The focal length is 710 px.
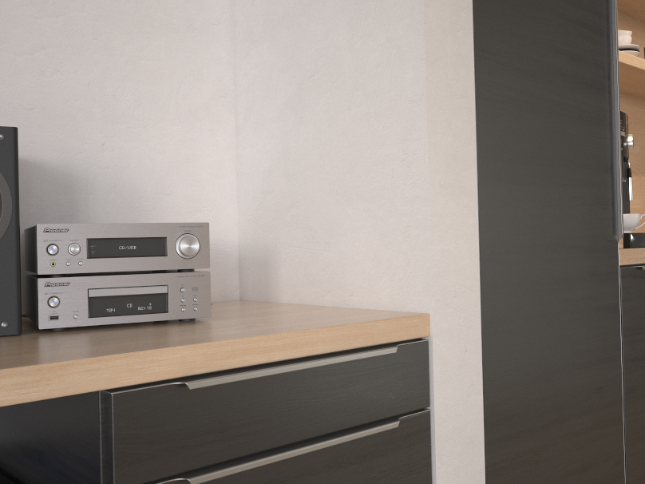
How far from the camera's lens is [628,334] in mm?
1826

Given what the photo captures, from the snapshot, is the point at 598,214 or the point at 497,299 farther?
the point at 598,214

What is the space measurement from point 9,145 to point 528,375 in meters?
1.10

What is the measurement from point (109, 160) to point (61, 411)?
68cm

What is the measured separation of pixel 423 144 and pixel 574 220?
0.55 metres

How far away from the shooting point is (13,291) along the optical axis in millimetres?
1098

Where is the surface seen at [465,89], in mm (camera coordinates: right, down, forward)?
(278, -295, 1375)

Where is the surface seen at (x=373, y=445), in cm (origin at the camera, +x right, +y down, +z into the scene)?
(8, 34, 119)

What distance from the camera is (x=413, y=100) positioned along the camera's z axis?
4.32 feet

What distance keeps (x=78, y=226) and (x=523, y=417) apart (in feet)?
3.19

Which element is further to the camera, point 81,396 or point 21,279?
point 21,279

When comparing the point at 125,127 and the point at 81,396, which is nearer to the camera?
the point at 81,396

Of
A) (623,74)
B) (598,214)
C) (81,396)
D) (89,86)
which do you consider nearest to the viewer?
(81,396)

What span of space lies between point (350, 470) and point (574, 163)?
926mm

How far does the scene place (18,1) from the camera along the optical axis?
139 cm

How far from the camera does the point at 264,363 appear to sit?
3.50ft

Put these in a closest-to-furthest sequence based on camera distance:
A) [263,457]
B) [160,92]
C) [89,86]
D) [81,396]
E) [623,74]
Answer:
[81,396], [263,457], [89,86], [160,92], [623,74]

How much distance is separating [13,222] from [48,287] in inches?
4.5

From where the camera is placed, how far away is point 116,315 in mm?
1177

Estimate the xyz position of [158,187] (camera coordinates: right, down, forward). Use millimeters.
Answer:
(-370, -123, 1593)

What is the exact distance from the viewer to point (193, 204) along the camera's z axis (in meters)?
1.65

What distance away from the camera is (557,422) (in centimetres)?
158

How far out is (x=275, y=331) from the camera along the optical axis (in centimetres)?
108
